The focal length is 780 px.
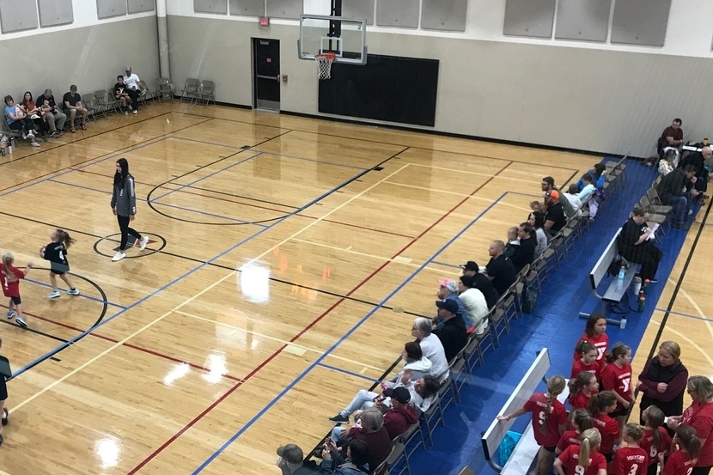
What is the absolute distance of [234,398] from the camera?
375 inches

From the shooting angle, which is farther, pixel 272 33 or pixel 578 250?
pixel 272 33

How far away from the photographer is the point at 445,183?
1807 centimetres

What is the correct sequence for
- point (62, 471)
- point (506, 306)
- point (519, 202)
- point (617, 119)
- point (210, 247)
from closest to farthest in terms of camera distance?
point (62, 471), point (506, 306), point (210, 247), point (519, 202), point (617, 119)

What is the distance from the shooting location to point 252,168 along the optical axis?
61.0ft

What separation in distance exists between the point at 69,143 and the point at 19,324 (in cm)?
1050

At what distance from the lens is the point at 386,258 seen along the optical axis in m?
13.8

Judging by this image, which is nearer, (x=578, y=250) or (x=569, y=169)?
(x=578, y=250)

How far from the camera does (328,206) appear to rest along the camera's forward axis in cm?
1622

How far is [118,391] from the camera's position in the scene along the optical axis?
955cm

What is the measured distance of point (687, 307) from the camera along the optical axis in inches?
491

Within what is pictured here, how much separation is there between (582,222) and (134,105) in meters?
14.8

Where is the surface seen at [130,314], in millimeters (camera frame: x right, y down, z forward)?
(-3393, 1159, 11450)

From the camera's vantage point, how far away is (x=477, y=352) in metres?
10.6

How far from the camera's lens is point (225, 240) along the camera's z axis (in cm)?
1421

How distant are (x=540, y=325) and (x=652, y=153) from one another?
32.2 feet

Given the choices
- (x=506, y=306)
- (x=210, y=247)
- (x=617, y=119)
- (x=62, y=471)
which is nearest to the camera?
(x=62, y=471)

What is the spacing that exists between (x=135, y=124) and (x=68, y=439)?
15.2 metres

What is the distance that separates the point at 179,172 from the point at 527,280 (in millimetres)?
9317

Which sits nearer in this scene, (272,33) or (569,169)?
(569,169)

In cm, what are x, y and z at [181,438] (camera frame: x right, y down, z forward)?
(-200, 230, 875)

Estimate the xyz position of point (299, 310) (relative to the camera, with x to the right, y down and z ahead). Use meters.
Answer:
(-0.87, 1.11, 11.84)

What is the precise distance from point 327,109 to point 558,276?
38.4 feet
